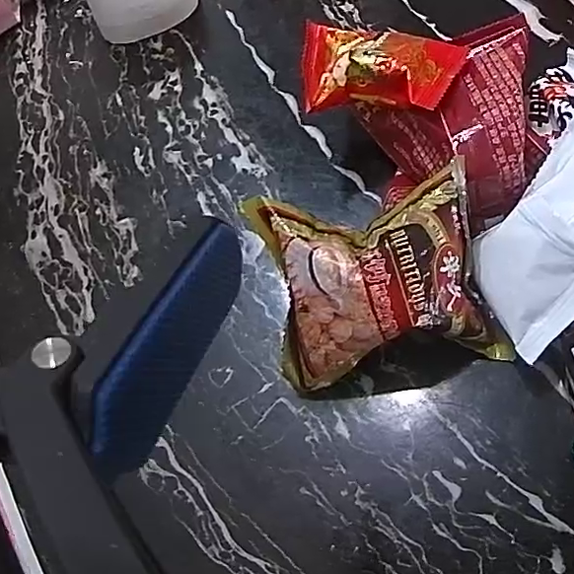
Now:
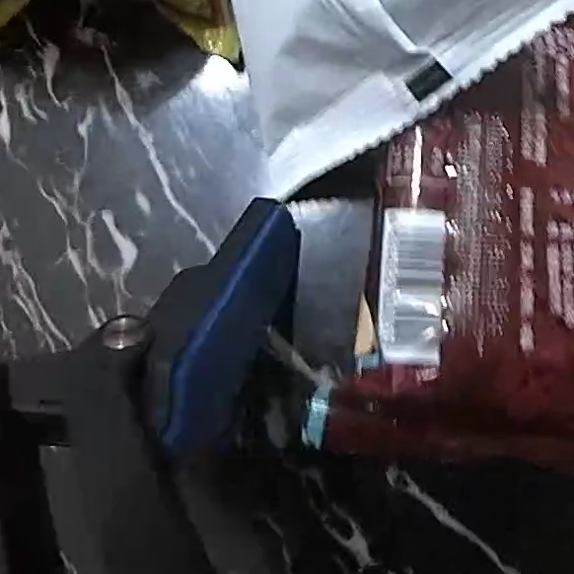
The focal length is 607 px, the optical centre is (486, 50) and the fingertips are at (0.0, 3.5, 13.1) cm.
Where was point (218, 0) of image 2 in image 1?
[493, 329]
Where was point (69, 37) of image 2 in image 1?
[377, 371]
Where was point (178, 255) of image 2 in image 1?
[488, 488]
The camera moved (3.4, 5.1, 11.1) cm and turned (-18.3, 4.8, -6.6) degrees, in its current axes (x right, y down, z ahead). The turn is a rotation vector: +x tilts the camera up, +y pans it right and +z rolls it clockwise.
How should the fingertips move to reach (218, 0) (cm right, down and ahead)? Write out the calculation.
Match in image 1: (493, 329)
Lens distortion: noticeable, but triangulation still works here
Without the rotation = (493, 329) rotated by (18.3, -4.8, 6.6) degrees = (424, 115)
Parallax in x = 424 - 218 = 206 px
Pixels from centre = 424 - 486 = -62 px
Depth = (focal length · move right - pixels from centre · move ahead) / parallax = (607 · 3.4 - (-62) · 11.1) / 206 = (2063.8 - (-688.2)) / 206 = 2752 / 206 = 13.4 cm
Right of the camera ≈ -6.3 cm
Down from the camera ≈ -1.2 cm
Offset = (right, down, depth) - fingertips = (-6.3, -1.2, 13.4) - (0.0, 3.5, 13.1) = (-6.3, -4.7, 0.3) cm
Between the fingers? no
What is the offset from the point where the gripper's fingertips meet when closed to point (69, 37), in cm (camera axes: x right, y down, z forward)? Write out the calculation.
Match in image 1: (377, 371)
Lens distortion: too large to triangulate
Estimated depth ≈ 12.9 cm
Right of the camera ≈ -10.7 cm
Down from the camera ≈ -0.3 cm
Offset = (right, down, depth) - fingertips = (-10.7, -0.3, 12.9) - (0.0, 3.5, 13.1) = (-10.7, -3.8, -0.2) cm
Between the fingers? no
